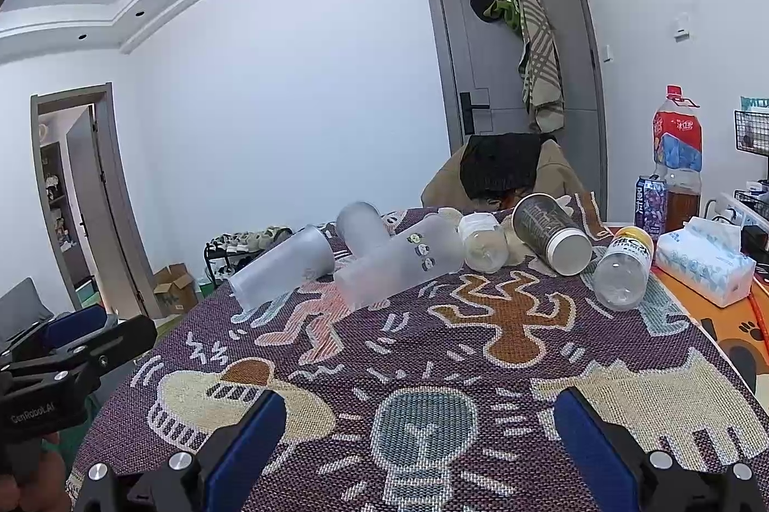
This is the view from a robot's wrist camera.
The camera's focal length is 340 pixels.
[INFO] width across the frosted cup at [425, 252]: 6.4 cm.
[INFO] length estimate for the frosted cup at [425, 252]: 16.3 cm.
